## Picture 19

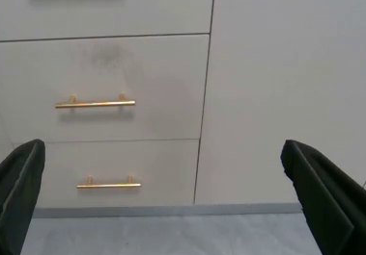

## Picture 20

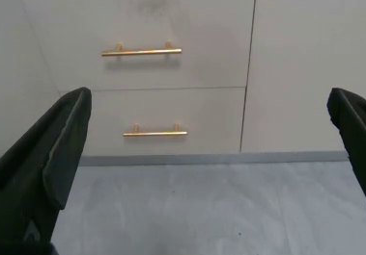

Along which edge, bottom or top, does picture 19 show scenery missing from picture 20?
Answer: top
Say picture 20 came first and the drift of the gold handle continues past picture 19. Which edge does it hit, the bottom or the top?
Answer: the bottom
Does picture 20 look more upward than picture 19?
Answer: no
